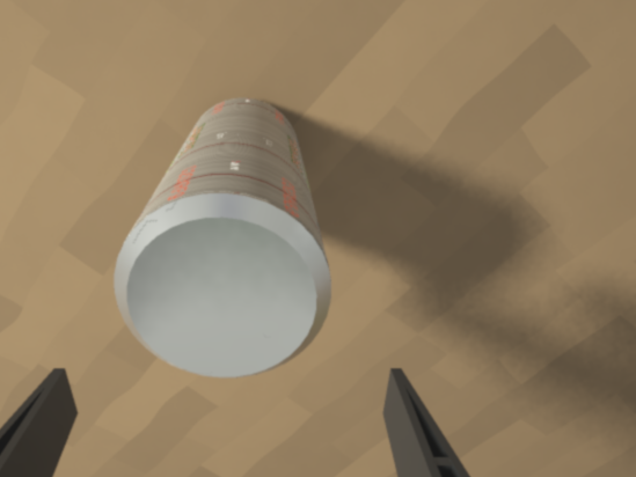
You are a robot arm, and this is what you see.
jaw alignment to the surface at x=340, y=470 ... Right: 6.2 centimetres, down: 21.5 centimetres.
move to the surface at x=526, y=39 in tool frame ... Right: 12.2 centimetres, up: 6.7 centimetres, forward: 14.4 centimetres.
estimated depth of the can ... 10.4 centimetres.
the surface at x=340, y=470 camera range ... 34.0 centimetres.
